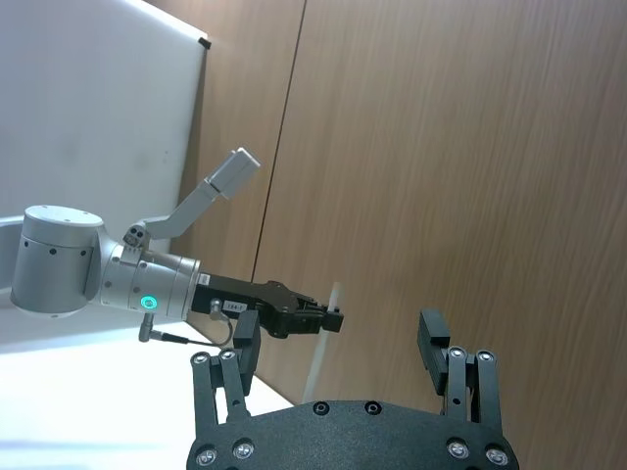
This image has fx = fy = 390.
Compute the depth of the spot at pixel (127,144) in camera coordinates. about 83.9 centimeters
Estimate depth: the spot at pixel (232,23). about 84.0 centimeters
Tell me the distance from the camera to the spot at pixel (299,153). about 67.4 centimeters
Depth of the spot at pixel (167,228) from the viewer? about 33.8 centimeters
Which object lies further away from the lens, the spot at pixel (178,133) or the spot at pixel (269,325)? the spot at pixel (178,133)
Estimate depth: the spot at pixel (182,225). about 34.0 centimeters
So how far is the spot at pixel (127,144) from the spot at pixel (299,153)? about 42.1 centimeters
